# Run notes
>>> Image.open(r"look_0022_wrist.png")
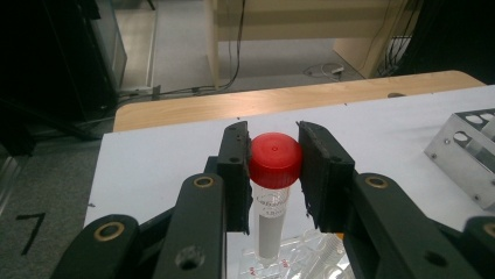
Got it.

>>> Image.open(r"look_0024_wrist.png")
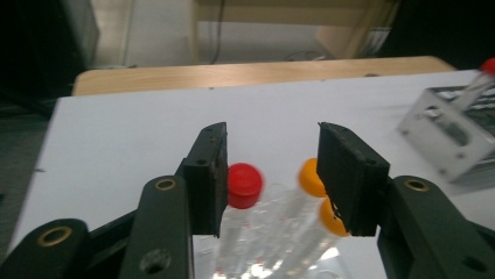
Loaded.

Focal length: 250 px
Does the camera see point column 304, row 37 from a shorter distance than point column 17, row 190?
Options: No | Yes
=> No
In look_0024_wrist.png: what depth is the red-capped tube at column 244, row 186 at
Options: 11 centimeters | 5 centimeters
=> 11 centimeters
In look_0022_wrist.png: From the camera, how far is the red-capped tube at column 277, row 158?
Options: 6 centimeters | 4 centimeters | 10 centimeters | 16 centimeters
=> 10 centimeters
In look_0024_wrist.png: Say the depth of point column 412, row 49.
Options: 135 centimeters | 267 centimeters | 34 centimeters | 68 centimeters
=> 135 centimeters
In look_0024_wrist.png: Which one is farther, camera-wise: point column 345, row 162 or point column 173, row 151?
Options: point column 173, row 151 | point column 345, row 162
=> point column 173, row 151
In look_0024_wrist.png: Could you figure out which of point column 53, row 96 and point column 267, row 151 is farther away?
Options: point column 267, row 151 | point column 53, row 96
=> point column 53, row 96
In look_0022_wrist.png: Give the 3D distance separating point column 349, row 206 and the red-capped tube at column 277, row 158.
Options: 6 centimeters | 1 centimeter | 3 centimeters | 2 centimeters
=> 3 centimeters
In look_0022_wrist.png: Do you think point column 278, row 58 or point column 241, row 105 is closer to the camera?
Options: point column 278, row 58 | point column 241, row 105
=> point column 241, row 105
